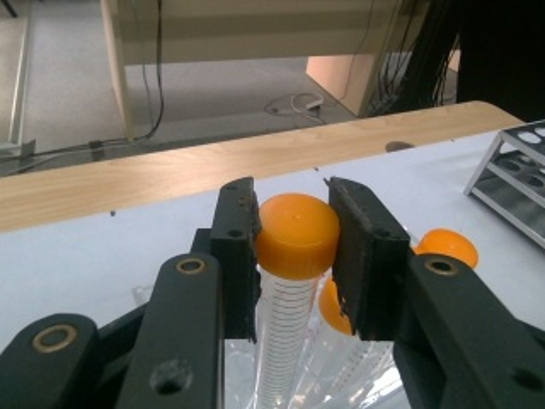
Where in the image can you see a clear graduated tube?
[286, 307]

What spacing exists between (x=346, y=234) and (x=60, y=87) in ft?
7.043

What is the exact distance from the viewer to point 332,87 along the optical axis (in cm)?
205.7

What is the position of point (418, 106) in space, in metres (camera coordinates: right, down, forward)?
(0.571, -0.386, 1.484)

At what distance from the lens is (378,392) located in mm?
219

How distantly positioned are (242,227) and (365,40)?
5.729 ft

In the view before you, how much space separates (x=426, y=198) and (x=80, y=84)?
201.0 centimetres

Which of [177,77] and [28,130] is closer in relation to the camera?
[28,130]

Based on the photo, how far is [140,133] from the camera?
62.37 inches

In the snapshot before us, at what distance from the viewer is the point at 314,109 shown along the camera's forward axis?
76.90 inches

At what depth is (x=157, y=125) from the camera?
1630 mm

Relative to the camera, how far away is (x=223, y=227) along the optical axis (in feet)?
0.268

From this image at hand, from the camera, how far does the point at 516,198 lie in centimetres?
34.7

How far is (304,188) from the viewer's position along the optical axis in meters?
0.355

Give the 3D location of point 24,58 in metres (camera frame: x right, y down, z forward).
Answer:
(-1.426, -0.839, 2.039)

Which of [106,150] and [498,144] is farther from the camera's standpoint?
[106,150]

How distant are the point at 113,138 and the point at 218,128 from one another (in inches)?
18.20

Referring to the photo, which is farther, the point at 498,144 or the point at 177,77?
the point at 177,77
